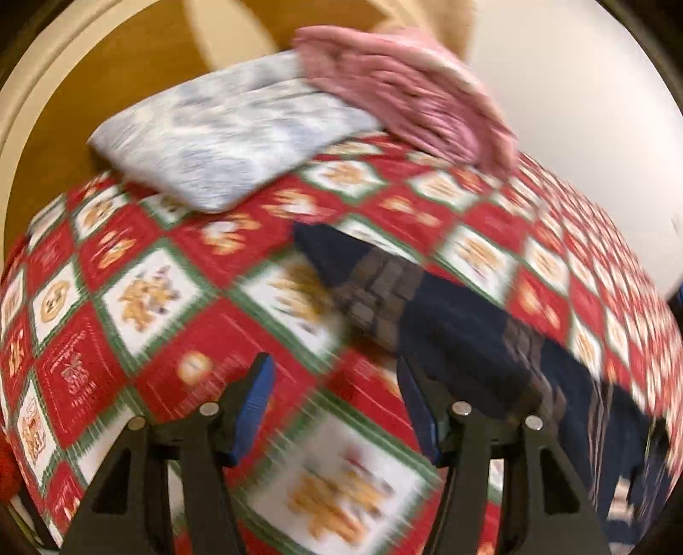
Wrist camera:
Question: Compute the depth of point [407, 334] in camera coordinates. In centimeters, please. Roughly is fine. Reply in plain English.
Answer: The estimated depth of point [407, 334] from the camera is 16 centimeters.

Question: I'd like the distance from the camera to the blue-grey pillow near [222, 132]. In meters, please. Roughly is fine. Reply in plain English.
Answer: The blue-grey pillow near [222, 132] is at a depth of 0.21 meters.

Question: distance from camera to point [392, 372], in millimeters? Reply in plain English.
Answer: In camera coordinates, point [392, 372] has a depth of 151 millimeters.

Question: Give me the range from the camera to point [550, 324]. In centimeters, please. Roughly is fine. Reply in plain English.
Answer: The camera is separated from point [550, 324] by 20 centimeters.

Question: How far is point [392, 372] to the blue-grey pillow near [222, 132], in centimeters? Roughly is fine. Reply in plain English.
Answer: The actual distance between point [392, 372] and the blue-grey pillow near [222, 132] is close to 26 centimeters.

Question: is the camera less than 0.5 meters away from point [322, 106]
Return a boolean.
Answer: True

